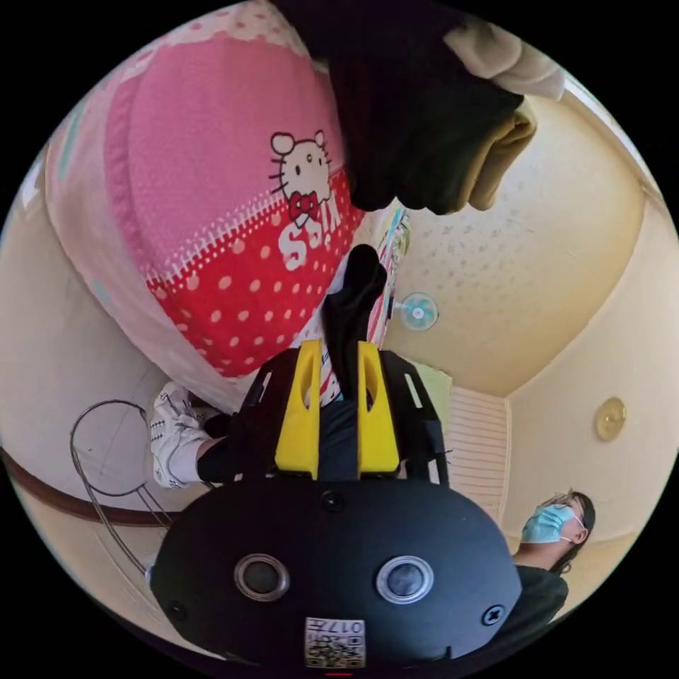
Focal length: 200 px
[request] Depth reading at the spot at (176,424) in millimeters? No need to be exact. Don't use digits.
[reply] Three hundred thirty-two millimetres.
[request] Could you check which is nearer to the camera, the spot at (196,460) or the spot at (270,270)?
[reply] The spot at (270,270).
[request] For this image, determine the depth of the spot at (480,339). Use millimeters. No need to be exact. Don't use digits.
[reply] One thousand nine hundred forty-eight millimetres.
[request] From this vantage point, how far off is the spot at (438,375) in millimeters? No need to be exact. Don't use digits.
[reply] Two thousand five hundred forty-eight millimetres.
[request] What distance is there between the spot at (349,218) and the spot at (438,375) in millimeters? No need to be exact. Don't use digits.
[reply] Two thousand seven hundred twenty-six millimetres.
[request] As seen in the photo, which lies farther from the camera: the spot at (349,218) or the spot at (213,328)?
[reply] The spot at (349,218).
